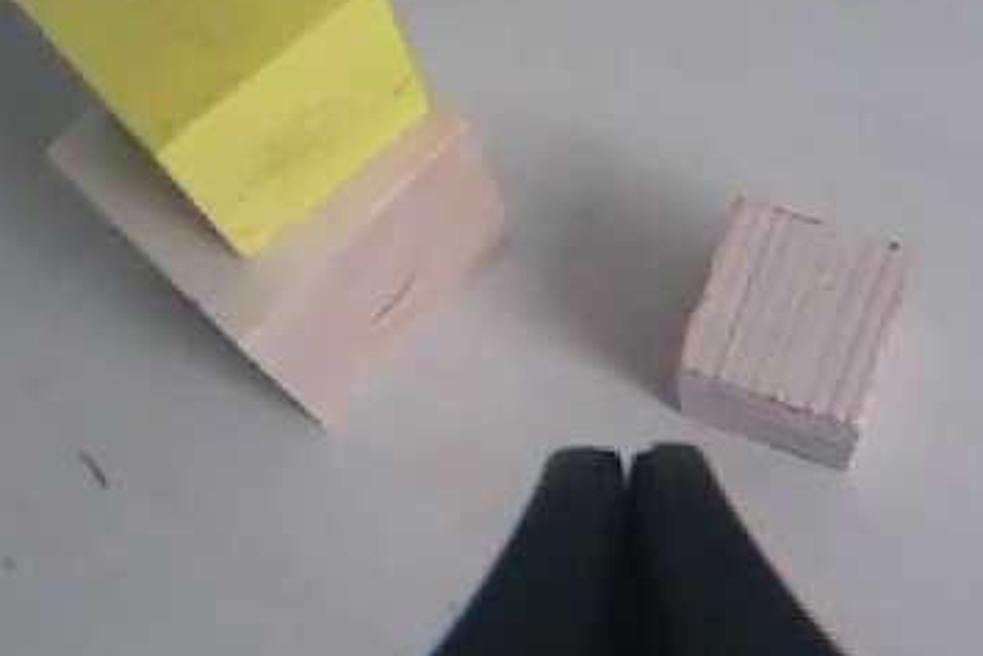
<question>Camera-to-smaller wood cube at (796, 330) range? Measure in inches.</question>
<answer>About 13.6 inches.</answer>
<question>Quick one: is the smaller wood cube at (796, 330) under 3.5 inches wide? Answer yes or no.</question>
<answer>Yes.</answer>
